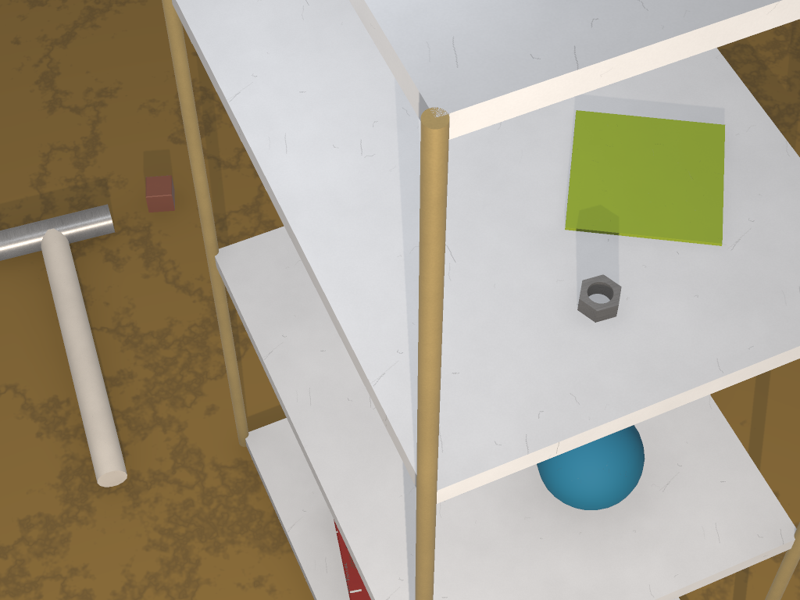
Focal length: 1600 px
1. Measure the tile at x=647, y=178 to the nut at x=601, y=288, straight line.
0.08 meters.
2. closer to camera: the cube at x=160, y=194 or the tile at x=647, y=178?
The tile.
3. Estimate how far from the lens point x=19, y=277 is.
1.44 meters.
